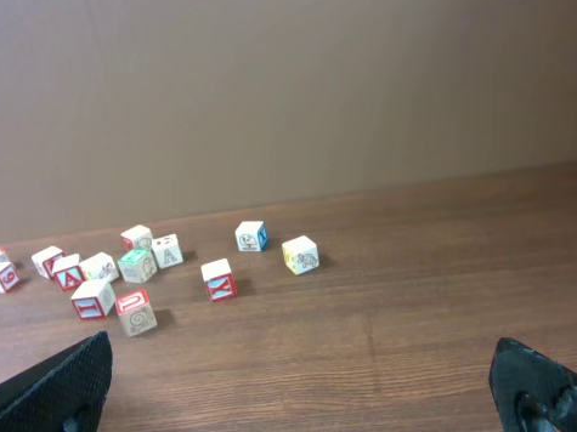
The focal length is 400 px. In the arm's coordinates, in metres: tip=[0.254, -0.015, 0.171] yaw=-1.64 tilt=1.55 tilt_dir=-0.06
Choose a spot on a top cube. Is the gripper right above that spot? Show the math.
Top cube: pixel (252, 229)
Spot straight below the gripper: below the image
Offset right in the image ≈ -0.087 m
Offset up in the image ≈ 0.376 m
Image right, in the arm's axes = (cos(yaw), sin(yaw)) = (cos(-1.64), sin(-1.64)) = (-0.069, -0.998)
Image up, in the arm's axes = (-sin(yaw), cos(yaw)) = (0.998, -0.069)
Move = offset right * image right + offset up * image up = -0.087 * (-0.069, -0.998) + 0.376 * (0.998, -0.069) = (0.381, 0.061) m
Target = tip + move = (0.254, -0.015) + (0.381, 0.061) = (0.635, 0.046) m
Length of the move = sqrt(0.381^2 + 0.061^2) = 0.386 m
Lined up (within 0.02 m)? 0.386 >= 0.02, so no
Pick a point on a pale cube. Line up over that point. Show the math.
Pale cube: pixel (136, 262)
Spot straight below the gripper: below the image
Offset right in the image ≈ -0.223 m
Offset up in the image ≈ 0.327 m
Image right, in the arm's axes = (cos(yaw), sin(yaw)) = (cos(-1.64), sin(-1.64)) = (-0.069, -0.998)
Image up, in the arm's axes = (-sin(yaw), cos(yaw)) = (0.998, -0.069)
Move = offset right * image right + offset up * image up = -0.223 * (-0.069, -0.998) + 0.327 * (0.998, -0.069) = (0.342, 0.200) m
Target = tip + move = (0.254, -0.015) + (0.342, 0.200) = (0.596, 0.185) m
Length of the move = sqrt(0.342^2 + 0.200^2) = 0.396 m
Lined up to begin with (within 0.02 m)? 0.396 >= 0.02, so no
